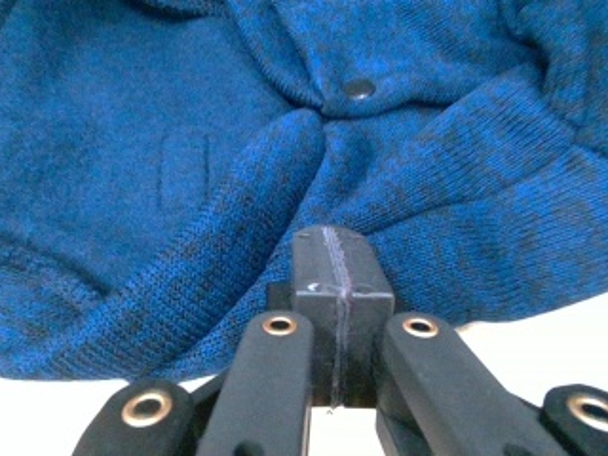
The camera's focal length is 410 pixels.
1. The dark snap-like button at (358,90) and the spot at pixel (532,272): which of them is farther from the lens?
dark snap-like button at (358,90)
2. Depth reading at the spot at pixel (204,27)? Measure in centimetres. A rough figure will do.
18
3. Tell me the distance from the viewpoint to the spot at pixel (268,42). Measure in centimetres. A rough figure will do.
16
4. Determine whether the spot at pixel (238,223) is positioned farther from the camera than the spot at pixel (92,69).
No.
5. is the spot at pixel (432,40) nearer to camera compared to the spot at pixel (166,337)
No.
